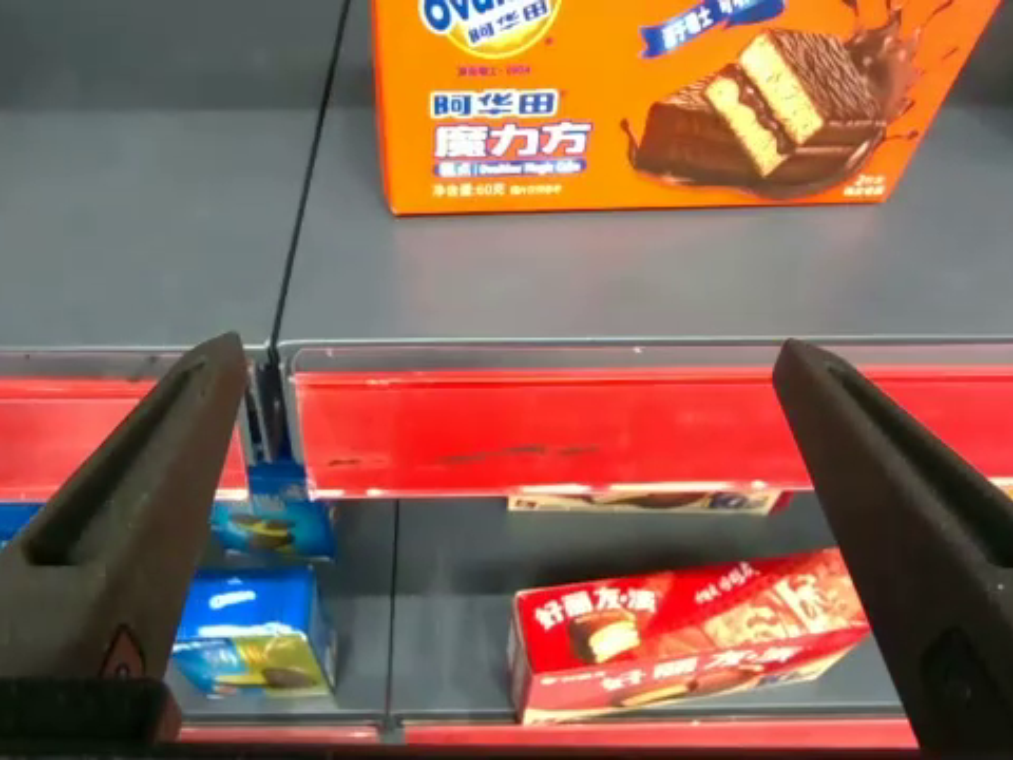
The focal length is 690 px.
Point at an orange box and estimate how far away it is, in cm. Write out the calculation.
Location: (568, 104)
Opposite edges: (378, 107), (938, 107)
Size in the image = 938 - 378 = 560 px
True size: about 17.7 cm
Depth = focal length * true size / size in the image = 690 * 17.7 / 560 = 21.8 cm
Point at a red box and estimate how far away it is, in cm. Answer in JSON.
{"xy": [644, 640], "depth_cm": 43.1}
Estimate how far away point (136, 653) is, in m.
0.080
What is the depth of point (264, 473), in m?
0.224
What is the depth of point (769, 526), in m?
0.569
